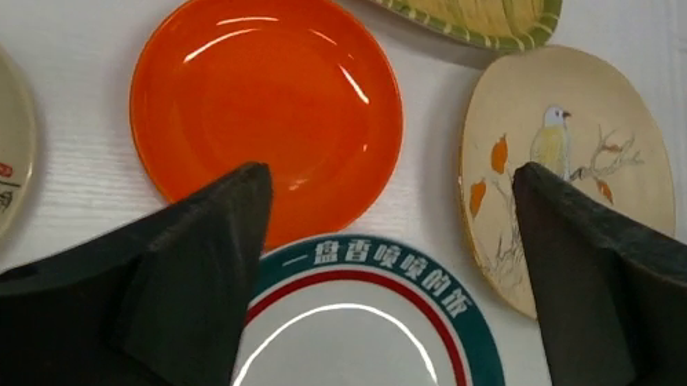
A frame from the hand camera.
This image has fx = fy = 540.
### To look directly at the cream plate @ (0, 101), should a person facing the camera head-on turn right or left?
right

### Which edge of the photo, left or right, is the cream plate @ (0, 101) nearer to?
left

